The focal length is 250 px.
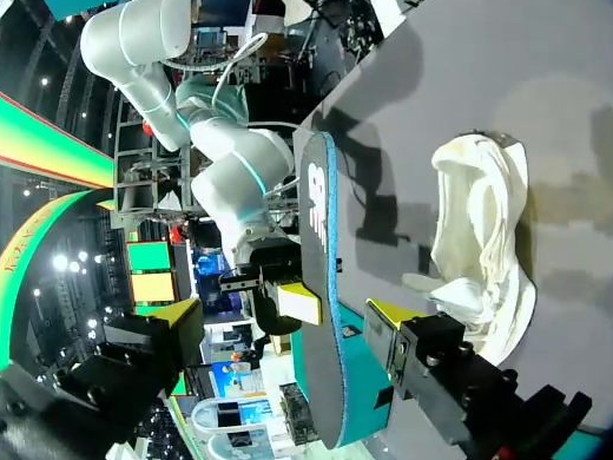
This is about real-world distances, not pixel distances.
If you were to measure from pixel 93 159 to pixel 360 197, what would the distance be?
6287mm

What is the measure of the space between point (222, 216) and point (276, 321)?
0.679 feet

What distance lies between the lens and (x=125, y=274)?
221.93 inches

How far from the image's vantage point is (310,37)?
2.286 metres

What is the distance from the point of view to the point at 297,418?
2051 mm

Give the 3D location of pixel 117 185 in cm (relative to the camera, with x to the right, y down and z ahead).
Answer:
(-176.6, -38.4, 182.0)

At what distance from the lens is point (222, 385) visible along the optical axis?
570.9cm

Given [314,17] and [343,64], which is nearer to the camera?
[343,64]

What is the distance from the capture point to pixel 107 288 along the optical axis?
5.253 m

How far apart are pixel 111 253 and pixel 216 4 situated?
264.48 inches

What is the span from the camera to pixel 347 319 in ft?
1.985

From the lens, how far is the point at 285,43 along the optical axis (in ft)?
8.845

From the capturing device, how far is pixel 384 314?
0.095m

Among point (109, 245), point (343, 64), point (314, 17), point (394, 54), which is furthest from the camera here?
point (109, 245)

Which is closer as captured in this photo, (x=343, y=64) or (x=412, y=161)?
(x=412, y=161)

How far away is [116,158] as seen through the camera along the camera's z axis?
1.795m

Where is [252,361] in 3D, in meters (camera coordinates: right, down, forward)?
(-1.272, 3.263, 5.454)

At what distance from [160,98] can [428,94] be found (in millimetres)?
529

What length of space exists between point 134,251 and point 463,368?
7.608 m

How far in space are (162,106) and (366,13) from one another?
1.462 m

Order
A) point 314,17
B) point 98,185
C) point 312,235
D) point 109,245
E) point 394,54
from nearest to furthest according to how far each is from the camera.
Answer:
1. point 312,235
2. point 394,54
3. point 314,17
4. point 98,185
5. point 109,245

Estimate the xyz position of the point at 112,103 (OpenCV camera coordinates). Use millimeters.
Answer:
(-5118, -3269, 4462)

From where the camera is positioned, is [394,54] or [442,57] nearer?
[442,57]
